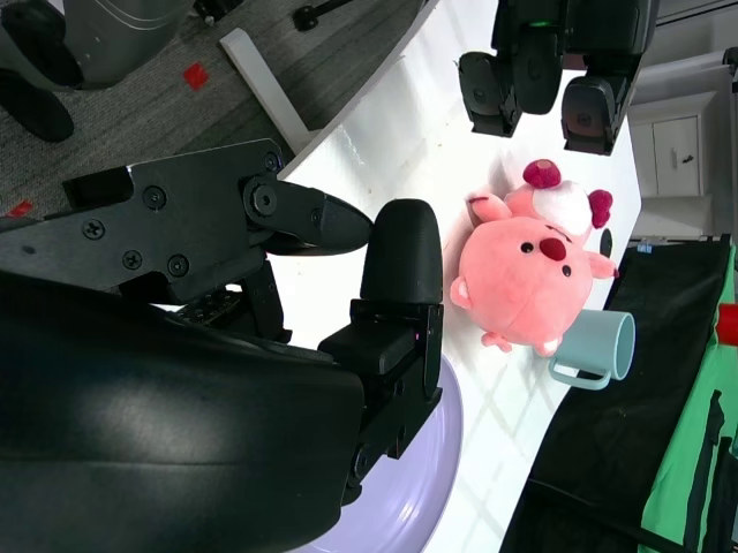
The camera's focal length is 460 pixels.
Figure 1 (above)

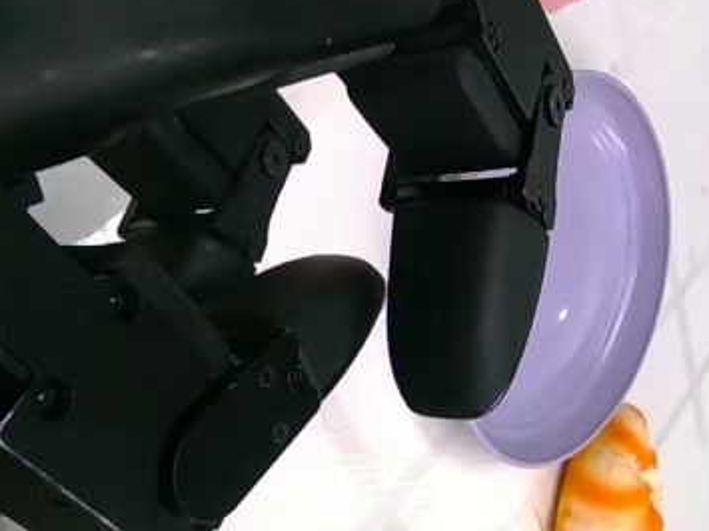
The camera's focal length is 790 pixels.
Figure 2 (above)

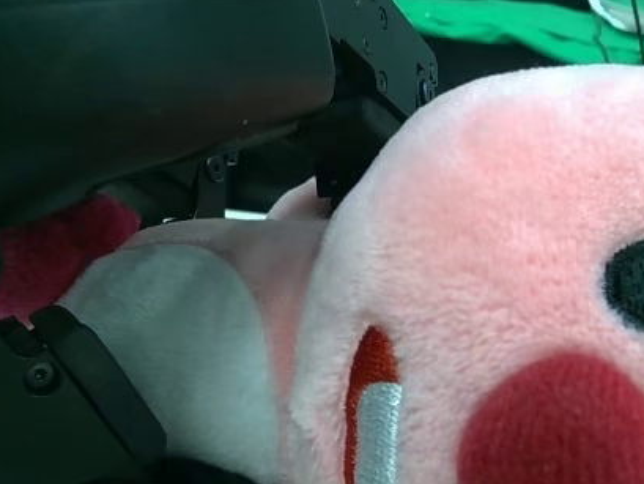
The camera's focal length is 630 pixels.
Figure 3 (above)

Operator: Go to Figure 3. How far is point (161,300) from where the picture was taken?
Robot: 3.6 in
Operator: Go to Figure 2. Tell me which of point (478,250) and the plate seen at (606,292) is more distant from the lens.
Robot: The plate seen at (606,292)
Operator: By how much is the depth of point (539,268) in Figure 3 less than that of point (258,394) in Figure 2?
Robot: 1.5 in
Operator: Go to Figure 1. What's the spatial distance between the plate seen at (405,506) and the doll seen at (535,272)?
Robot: 9.4 in
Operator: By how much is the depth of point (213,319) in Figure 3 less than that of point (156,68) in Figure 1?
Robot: 31.3 in
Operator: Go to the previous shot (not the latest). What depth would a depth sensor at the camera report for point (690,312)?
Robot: 21.8 in
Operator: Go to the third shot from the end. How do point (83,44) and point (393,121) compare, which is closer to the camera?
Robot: Point (393,121)
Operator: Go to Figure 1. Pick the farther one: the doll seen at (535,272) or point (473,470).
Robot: Point (473,470)
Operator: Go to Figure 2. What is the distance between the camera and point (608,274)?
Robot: 17.7 in
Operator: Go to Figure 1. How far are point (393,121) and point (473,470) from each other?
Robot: 14.9 in
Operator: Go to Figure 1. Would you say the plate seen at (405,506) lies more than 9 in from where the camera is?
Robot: Yes
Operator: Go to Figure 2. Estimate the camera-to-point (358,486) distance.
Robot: 13.5 in
